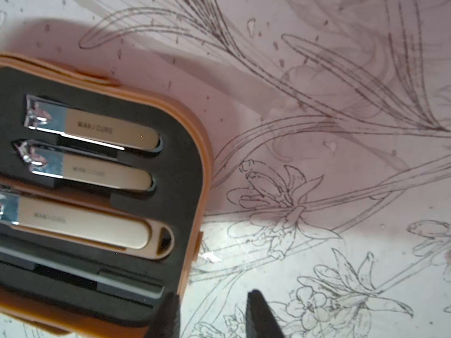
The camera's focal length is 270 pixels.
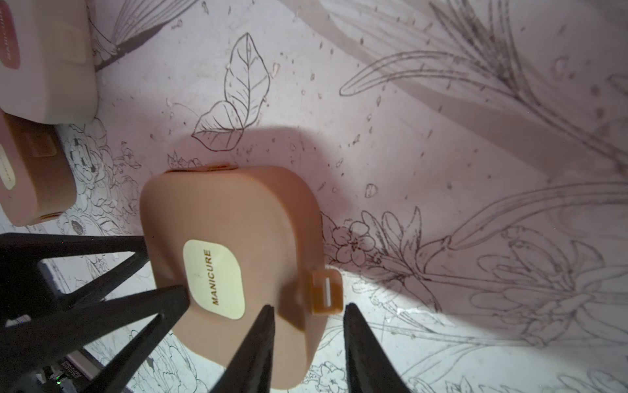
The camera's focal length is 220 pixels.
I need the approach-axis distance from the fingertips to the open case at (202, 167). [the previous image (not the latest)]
About 3cm
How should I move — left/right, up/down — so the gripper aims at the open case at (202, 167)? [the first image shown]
Left 1cm; up 3cm
